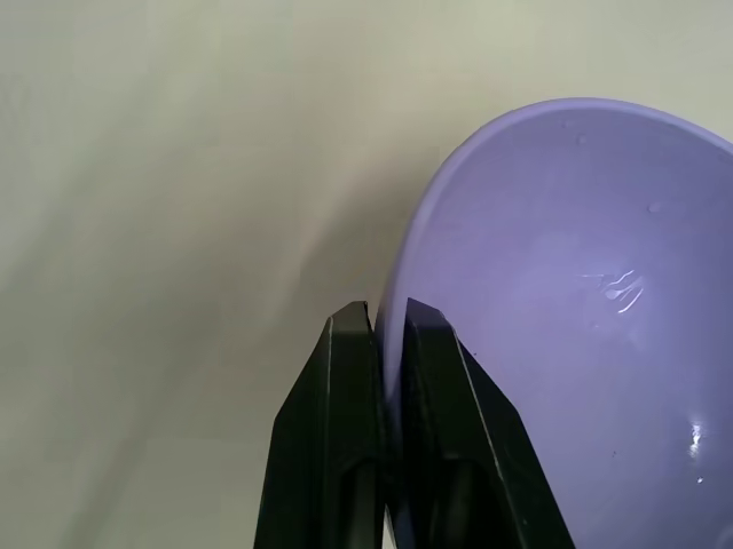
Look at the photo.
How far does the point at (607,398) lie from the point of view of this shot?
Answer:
About 13 cm
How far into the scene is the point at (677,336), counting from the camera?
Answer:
About 14 cm
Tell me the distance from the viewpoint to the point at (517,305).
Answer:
About 13 cm
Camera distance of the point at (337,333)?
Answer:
About 7 cm
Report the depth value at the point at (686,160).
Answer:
About 11 cm
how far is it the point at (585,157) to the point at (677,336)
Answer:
About 7 cm
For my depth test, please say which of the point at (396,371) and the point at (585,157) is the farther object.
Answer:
The point at (585,157)
